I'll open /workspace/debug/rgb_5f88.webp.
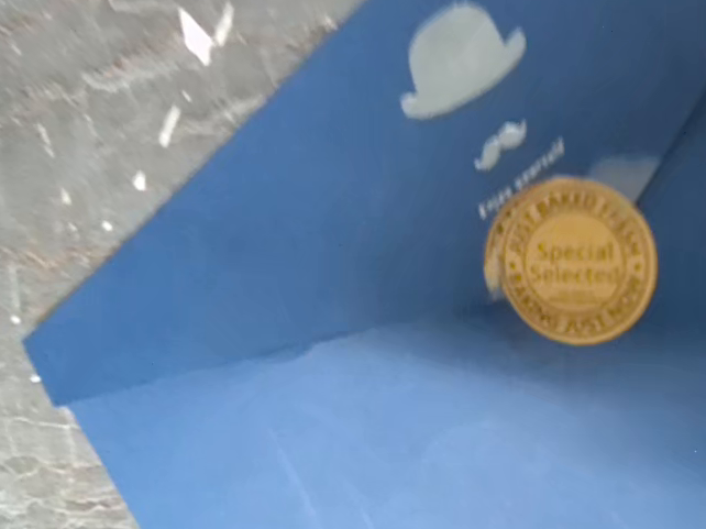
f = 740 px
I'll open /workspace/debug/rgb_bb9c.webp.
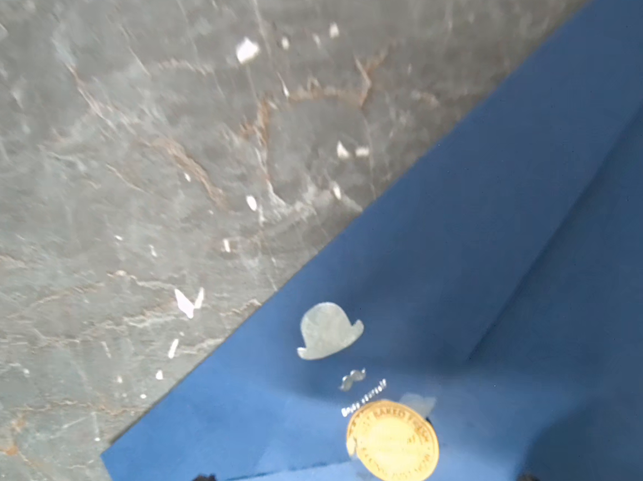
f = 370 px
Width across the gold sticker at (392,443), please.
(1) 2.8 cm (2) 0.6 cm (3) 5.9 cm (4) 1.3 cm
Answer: (1)
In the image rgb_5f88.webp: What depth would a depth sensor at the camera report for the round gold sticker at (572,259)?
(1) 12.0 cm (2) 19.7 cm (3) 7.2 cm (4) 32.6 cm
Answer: (1)
